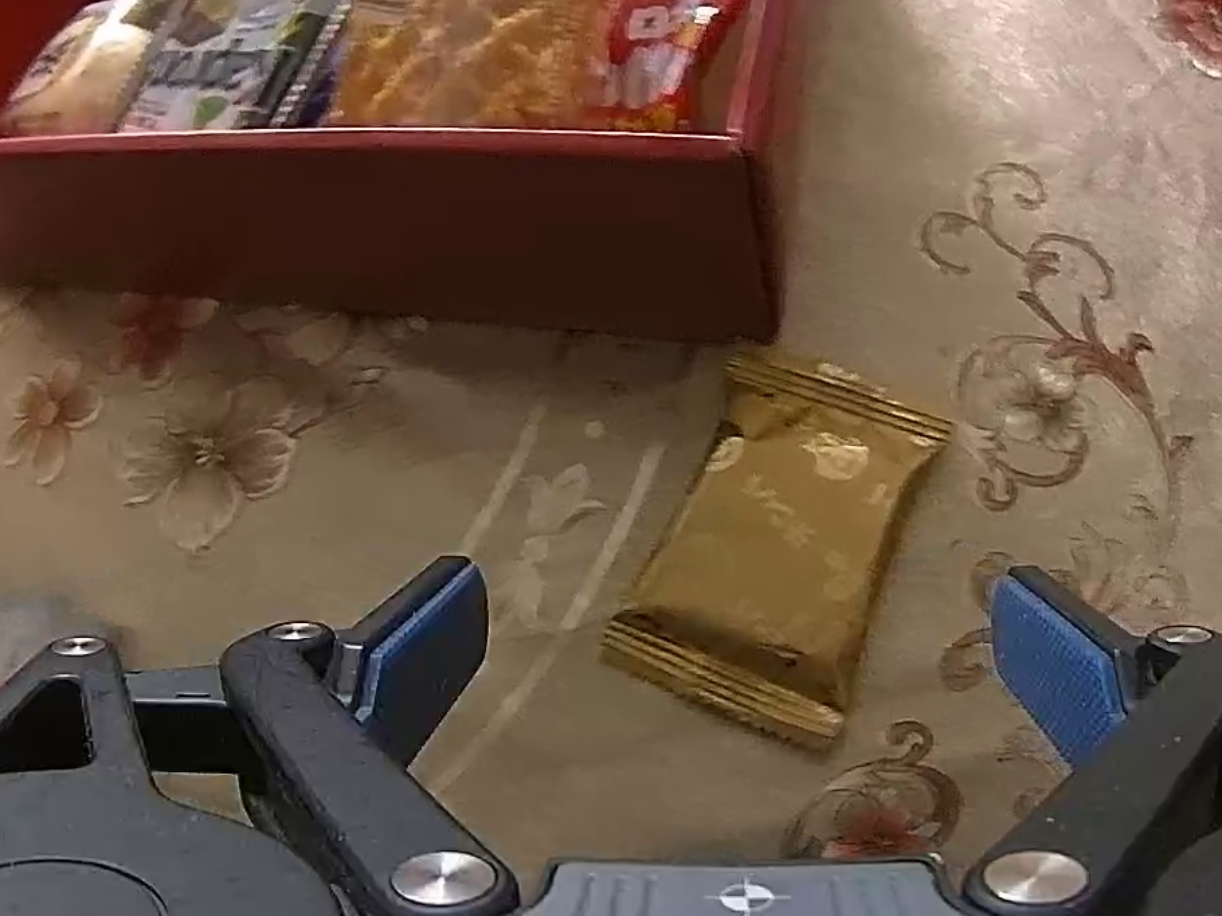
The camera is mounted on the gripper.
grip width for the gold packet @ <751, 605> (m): 0.04
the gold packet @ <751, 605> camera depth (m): 0.19
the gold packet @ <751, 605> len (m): 0.08
